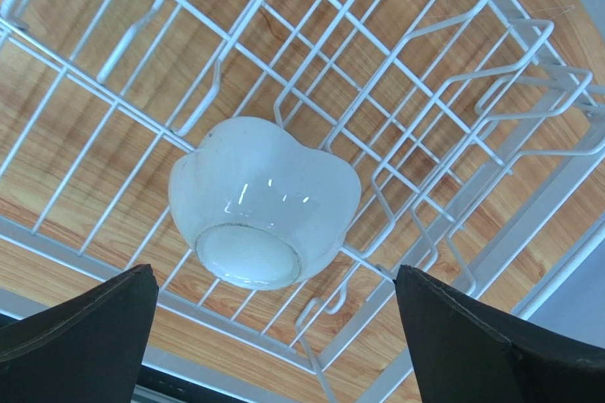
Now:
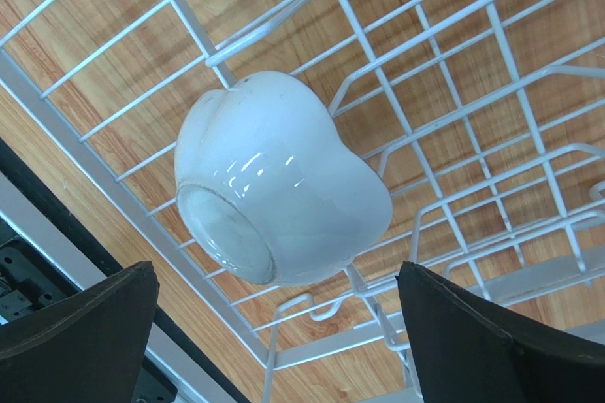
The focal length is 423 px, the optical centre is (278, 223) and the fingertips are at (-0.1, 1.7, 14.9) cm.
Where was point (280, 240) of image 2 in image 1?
[294, 235]
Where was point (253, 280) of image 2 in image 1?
[283, 283]
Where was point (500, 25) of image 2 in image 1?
[360, 23]
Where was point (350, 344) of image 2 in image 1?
[366, 322]
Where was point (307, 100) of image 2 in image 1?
[267, 126]
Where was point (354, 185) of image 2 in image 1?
[326, 173]
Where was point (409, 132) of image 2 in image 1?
[335, 124]
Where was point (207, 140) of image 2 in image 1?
[203, 190]
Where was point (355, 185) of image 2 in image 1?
[326, 173]
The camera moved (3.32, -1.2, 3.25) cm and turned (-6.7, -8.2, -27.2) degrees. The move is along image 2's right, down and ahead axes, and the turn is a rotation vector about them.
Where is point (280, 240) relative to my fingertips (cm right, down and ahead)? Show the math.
Match in image 1: (294, 235)
Lens distortion: small
With the camera's turn undone = (294, 235) rotated by (6.7, 8.2, 27.2) degrees = (357, 207)
Parallax in x = 357 - 280 = 77 px
Pixels from centre = 357 - 278 = 79 px
Depth = (focal length · move right - pixels from centre · move ahead) / parallax = (423 · 3.32 - 79 · 3.25) / 77 = (1404.36 - 256.75) / 77 = 1147.61 / 77 = 14.9 cm
Right of the camera = (x - centre x) · depth / focal length = (280 - 278) · 14.9 / 423 = 0.1 cm
Down from the camera = (y - centre y) · depth / focal length = (240 - 223) · 14.9 / 423 = 0.6 cm
Offset = (right, down, depth) - fingertips = (0.1, 0.6, 14.9) - (-0.1, 1.7, 14.9) = (0.2, -1.1, 0.0) cm
Between the fingers? maybe
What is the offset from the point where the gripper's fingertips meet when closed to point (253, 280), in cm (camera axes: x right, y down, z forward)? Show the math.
Match in image 1: (283, 283)
Lens distortion: small
With the camera's turn undone = (283, 283) rotated by (6.7, 8.2, 27.2) degrees = (325, 245)
Parallax in x = 325 - 253 = 72 px
Pixels from centre = 325 - 278 = 47 px
Depth = (focal length · move right - pixels from centre · move ahead) / parallax = (423 · 3.32 - 47 · 3.25) / 72 = (1404.36 - 152.75) / 72 = 1251.61 / 72 = 17.4 cm
Right of the camera = (x - centre x) · depth / focal length = (253 - 278) · 17.4 / 423 = -1.0 cm
Down from the camera = (y - centre y) · depth / focal length = (280 - 223) · 17.4 / 423 = 2.3 cm
Offset = (right, down, depth) - fingertips = (-1.0, 2.3, 17.4) - (-0.1, 1.7, 14.9) = (-0.9, 0.6, 2.5) cm
Between the fingers? no
